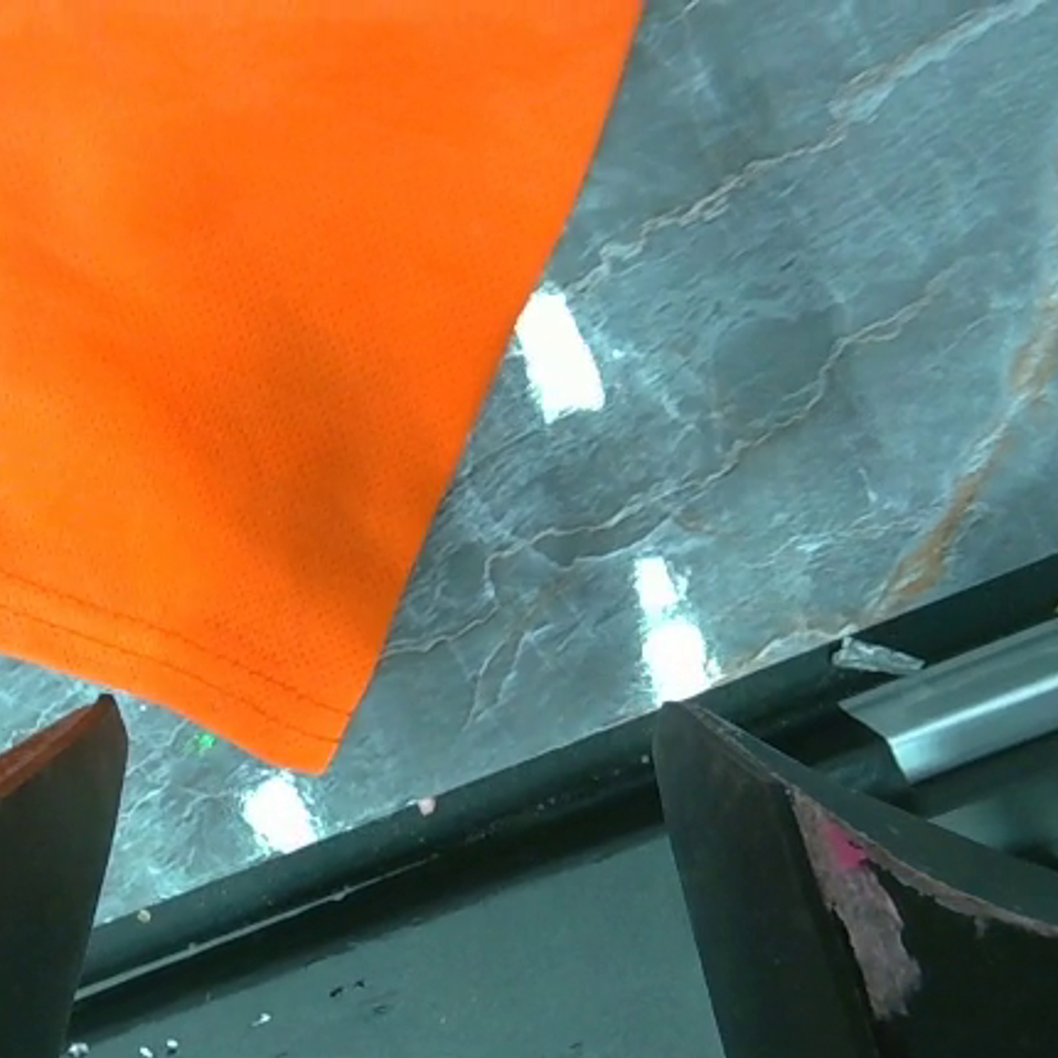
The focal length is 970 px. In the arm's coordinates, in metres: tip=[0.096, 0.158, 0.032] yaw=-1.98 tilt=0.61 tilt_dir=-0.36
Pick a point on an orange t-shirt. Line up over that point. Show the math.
Orange t-shirt: pixel (65, 333)
Where the gripper would land: (395, 669)
Gap right in the picture ≈ -0.054 m
Gap up in the picture ≈ 0.060 m
Picture right, in the arm's axes = (cos(yaw), sin(yaw)) = (cos(-1.98), sin(-1.98)) = (-0.398, -0.917)
Picture up, in the arm's axes = (-sin(yaw), cos(yaw)) = (0.917, -0.398)
Move = gap right × picture right + gap up × picture up = -0.054 × (-0.398, -0.917) + 0.060 × (0.917, -0.398) = (0.077, 0.026) m
Target = tip + move = (0.096, 0.158) + (0.077, 0.026) = (0.173, 0.184) m
Length of the move = √(0.077² + 0.026²) = 0.081 m
Lined up already (within 0.02 m)? 0.081 ≥ 0.02, so no
